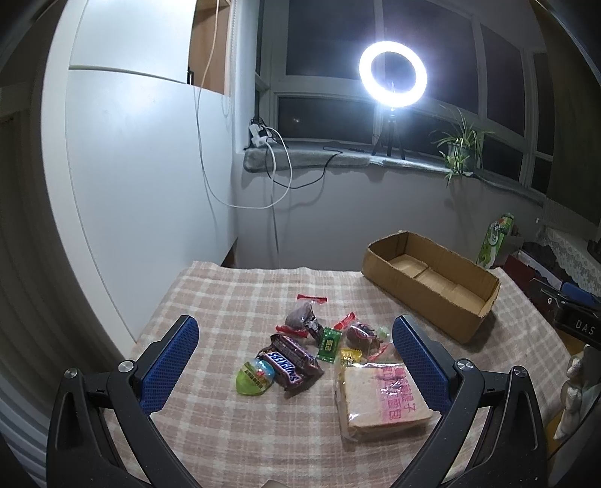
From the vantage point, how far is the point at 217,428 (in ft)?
0.602

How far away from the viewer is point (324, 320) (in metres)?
0.344

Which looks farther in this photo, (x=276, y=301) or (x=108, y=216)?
(x=276, y=301)

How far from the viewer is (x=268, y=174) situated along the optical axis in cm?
74.5

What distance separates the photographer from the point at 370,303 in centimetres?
37.8

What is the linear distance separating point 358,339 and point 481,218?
92.1cm

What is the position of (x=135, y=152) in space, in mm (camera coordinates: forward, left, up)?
(261, 240, 146)

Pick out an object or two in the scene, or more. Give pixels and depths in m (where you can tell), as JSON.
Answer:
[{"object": "box", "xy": [428, 280]}, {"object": "snacks", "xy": [301, 357], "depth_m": 0.256}]

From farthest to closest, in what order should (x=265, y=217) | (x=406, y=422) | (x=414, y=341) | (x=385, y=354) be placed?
1. (x=265, y=217)
2. (x=385, y=354)
3. (x=406, y=422)
4. (x=414, y=341)

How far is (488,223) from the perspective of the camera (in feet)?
2.560

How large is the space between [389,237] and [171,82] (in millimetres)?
545

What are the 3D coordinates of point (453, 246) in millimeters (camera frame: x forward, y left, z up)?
(846, -689, 16)

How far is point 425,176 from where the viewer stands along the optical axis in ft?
2.363

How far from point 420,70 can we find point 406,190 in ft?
1.603

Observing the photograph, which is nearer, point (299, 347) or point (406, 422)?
point (406, 422)

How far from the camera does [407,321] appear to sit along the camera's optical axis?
9.4cm

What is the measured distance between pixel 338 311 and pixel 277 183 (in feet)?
1.767

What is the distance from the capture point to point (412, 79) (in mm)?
605
